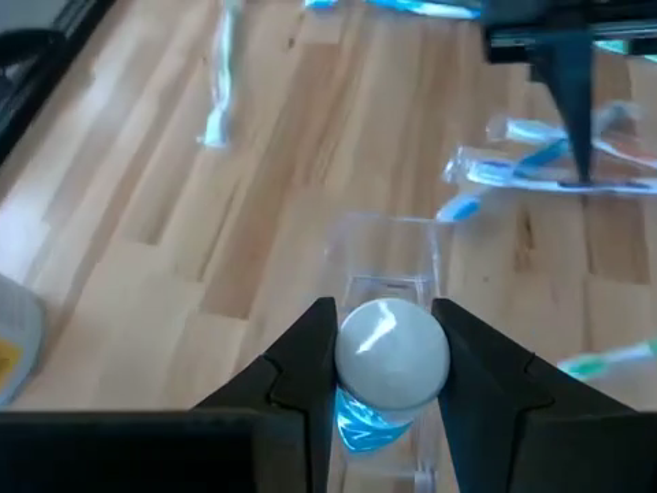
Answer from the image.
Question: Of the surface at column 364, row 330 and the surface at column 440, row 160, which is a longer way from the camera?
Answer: The surface at column 440, row 160.

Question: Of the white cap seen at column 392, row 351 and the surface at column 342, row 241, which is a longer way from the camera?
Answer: The surface at column 342, row 241.

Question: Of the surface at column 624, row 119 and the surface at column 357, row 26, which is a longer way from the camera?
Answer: The surface at column 357, row 26.

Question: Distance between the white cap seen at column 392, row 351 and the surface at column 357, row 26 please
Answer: 43.1 cm.

